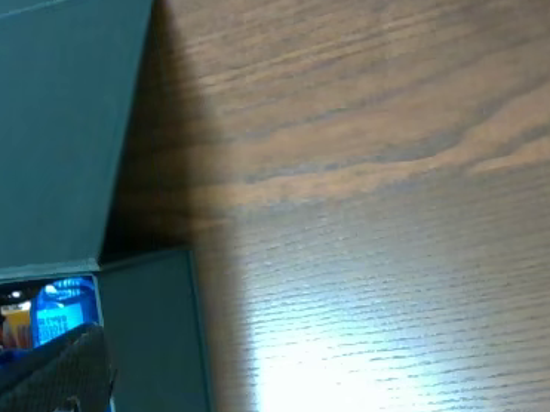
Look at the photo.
how far left or right do the fingers have to go to be in line with the blue packet at x=65, y=301
Answer in inches.

Left: 5 inches.

How far does the hand need to go straight ahead to be even with the blue packet at x=65, y=301, in inches?

4 inches.

